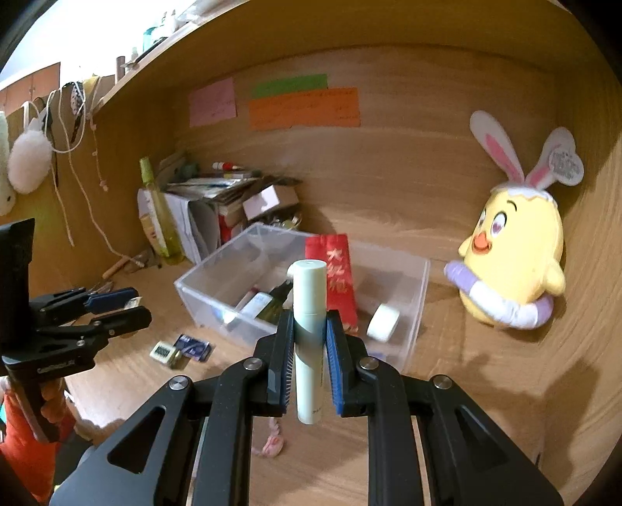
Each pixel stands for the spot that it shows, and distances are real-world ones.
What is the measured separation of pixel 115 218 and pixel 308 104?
468mm

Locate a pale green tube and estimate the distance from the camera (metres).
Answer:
(308, 343), 0.109 metres

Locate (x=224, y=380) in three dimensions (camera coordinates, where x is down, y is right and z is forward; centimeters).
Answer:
(3.8, -2.6, 6.4)

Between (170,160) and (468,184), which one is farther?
(170,160)

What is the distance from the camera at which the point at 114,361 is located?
0.235 meters

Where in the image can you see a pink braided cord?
(271, 444)

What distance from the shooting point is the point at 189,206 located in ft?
1.149

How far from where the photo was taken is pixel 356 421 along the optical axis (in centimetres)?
18.3

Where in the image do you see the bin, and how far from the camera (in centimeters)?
(202, 299), 23.5 centimeters

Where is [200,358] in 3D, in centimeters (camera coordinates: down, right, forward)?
(12.0, -12.6, 24.8)

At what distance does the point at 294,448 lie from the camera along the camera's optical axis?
0.164 m

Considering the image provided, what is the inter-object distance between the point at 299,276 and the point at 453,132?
1.057ft

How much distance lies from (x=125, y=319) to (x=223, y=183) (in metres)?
0.286

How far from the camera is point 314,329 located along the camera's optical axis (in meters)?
0.108

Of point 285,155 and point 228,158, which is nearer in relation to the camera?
point 285,155

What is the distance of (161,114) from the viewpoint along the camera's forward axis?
438mm

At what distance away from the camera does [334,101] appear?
1.036 ft

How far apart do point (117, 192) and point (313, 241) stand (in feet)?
1.499

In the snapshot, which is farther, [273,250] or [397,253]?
[273,250]

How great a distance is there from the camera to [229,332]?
254mm
